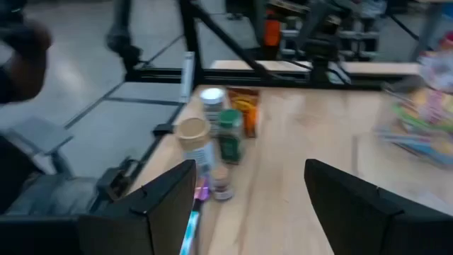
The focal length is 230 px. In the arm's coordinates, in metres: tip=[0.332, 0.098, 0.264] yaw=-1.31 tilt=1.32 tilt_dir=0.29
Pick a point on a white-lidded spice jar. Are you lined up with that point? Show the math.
White-lidded spice jar: at (192, 128)
Where the gripper would land if lowered straight down: below the image
Gap right in the image ~ -0.087 m
Gap up in the image ~ 0.241 m
Image right, in the arm's axes = (cos(yaw), sin(yaw)) = (cos(-1.31), sin(-1.31)) = (0.258, -0.966)
Image up, in the arm's axes = (-sin(yaw), cos(yaw)) = (0.966, 0.258)
Move = gap right * image right + gap up * image up = -0.087 * (0.258, -0.966) + 0.241 * (0.966, 0.258) = (0.210, 0.146) m
Target = tip + move = (0.332, 0.098) + (0.210, 0.146) = (0.542, 0.244) m
Length of the move = sqrt(0.210**2 + 0.146**2) = 0.256 m
Lined up (within 0.02 m)? 0.256 >= 0.02, so no
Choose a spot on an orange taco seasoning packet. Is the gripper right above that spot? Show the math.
Orange taco seasoning packet: at (244, 96)
Where the gripper would land if lowered straight down: below the image
Gap right in the image ~ 0.006 m
Gap up in the image ~ 0.333 m
Image right, in the arm's axes = (cos(yaw), sin(yaw)) = (cos(-1.31), sin(-1.31)) = (0.258, -0.966)
Image up, in the arm's axes = (-sin(yaw), cos(yaw)) = (0.966, 0.258)
Move = gap right * image right + gap up * image up = 0.006 * (0.258, -0.966) + 0.333 * (0.966, 0.258) = (0.323, 0.080) m
Target = tip + move = (0.332, 0.098) + (0.323, 0.080) = (0.655, 0.178) m
Length of the move = sqrt(0.323**2 + 0.080**2) = 0.333 m
Lined up (within 0.02 m)? 0.333 >= 0.02, so no
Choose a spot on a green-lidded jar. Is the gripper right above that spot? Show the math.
Green-lidded jar: at (230, 117)
Where the gripper would land if lowered straight down: below the image
Gap right in the image ~ -0.023 m
Gap up in the image ~ 0.263 m
Image right, in the arm's axes = (cos(yaw), sin(yaw)) = (cos(-1.31), sin(-1.31)) = (0.258, -0.966)
Image up, in the arm's axes = (-sin(yaw), cos(yaw)) = (0.966, 0.258)
Move = gap right * image right + gap up * image up = -0.023 * (0.258, -0.966) + 0.263 * (0.966, 0.258) = (0.248, 0.090) m
Target = tip + move = (0.332, 0.098) + (0.248, 0.090) = (0.580, 0.188) m
Length of the move = sqrt(0.248**2 + 0.090**2) = 0.264 m
Lined up (within 0.02 m)? 0.264 >= 0.02, so no
